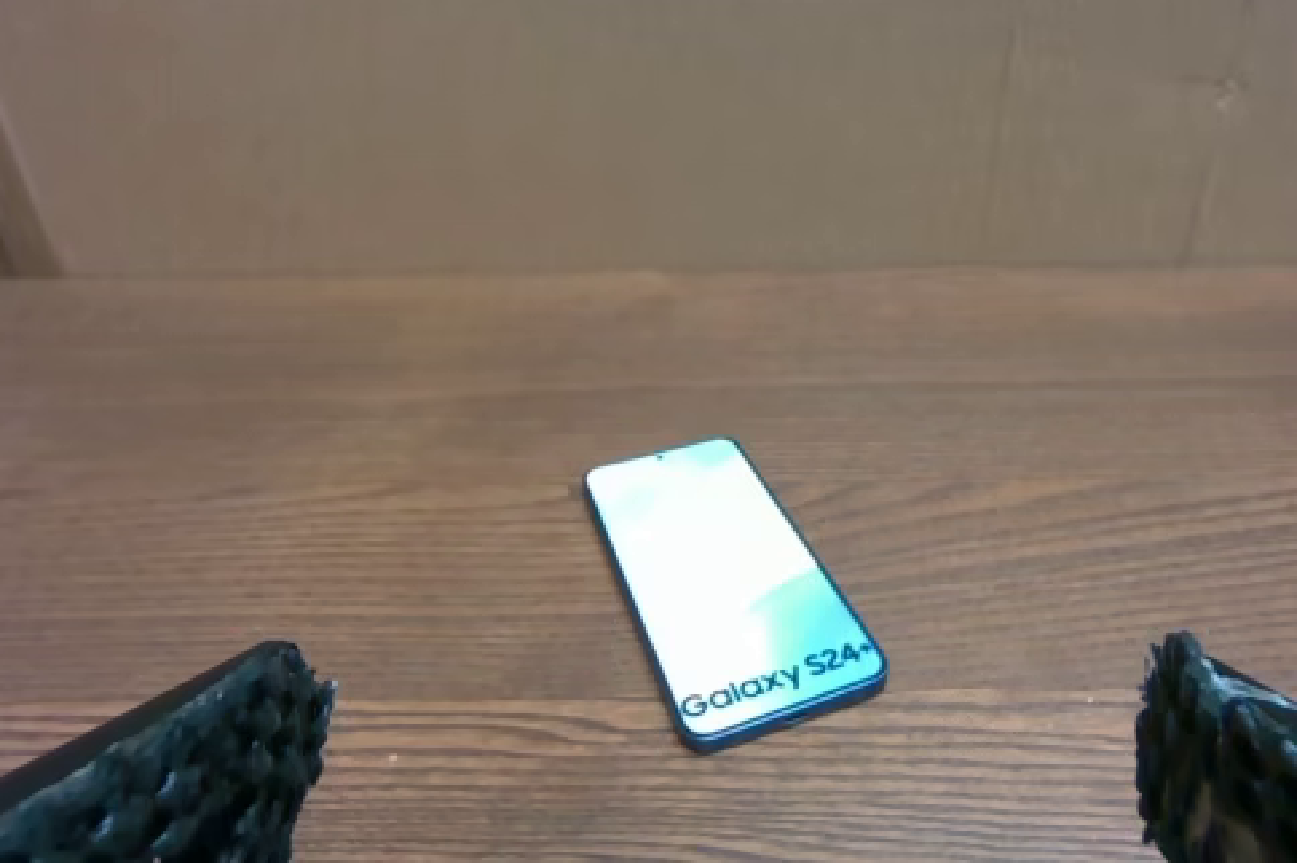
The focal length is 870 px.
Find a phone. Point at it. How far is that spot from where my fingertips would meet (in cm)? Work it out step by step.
Where the fingertips would meet: at (733, 690), depth ~ 9.5 cm
Phone: at (767, 652), depth ~ 30.5 cm
Forward = object depth - fingertip depth = 30.5 - 9.5 = 21.0 cm
Right of the fingertips ~ 1.0 cm
Down from the fingertips ~ 6.1 cm
Straight-line distance = sqrt(forward**2 + right**2 + down**2) = sqrt(21.0**2 + 1.0**2 + 6.1**2) = 21.9 cm
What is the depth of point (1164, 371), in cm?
48.9
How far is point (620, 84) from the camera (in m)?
0.567
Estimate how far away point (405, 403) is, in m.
0.473
